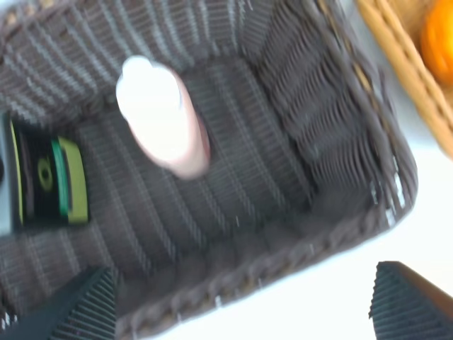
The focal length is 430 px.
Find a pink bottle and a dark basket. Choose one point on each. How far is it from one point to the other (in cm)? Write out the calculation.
Pink bottle: at (154, 103), depth ≈ 19.6 cm
Dark basket: at (312, 176), depth ≈ 29.7 cm
Gap in the image plane ≈ 9.9 cm
Depth gap = 29.7 − 19.6 = 10.1 cm
Straight-line distance = √(gap in the image plane² + depth gap²) = √(9.9² + 10.1²) = 14.1 cm
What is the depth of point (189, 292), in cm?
20.0
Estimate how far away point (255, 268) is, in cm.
19.8
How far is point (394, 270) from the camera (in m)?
0.104
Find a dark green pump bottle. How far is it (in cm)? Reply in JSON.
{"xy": [43, 185], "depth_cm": 23.2}
